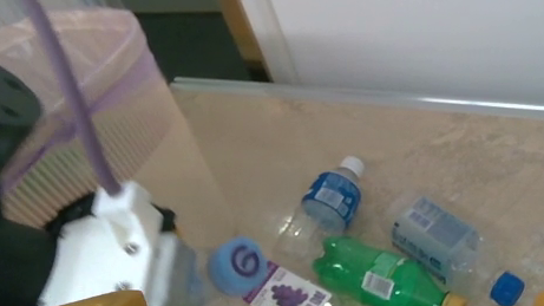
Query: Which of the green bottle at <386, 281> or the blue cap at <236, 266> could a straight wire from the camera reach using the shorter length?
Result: The blue cap
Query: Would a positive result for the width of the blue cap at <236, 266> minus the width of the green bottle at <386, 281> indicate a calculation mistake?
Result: Yes
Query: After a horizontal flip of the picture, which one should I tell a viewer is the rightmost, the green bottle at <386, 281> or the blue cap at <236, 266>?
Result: The blue cap
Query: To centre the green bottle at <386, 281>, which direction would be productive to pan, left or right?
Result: Right
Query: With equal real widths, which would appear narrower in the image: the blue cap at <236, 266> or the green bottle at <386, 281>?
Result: The green bottle
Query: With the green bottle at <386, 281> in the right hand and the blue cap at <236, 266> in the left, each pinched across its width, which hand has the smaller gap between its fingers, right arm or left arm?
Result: Left arm
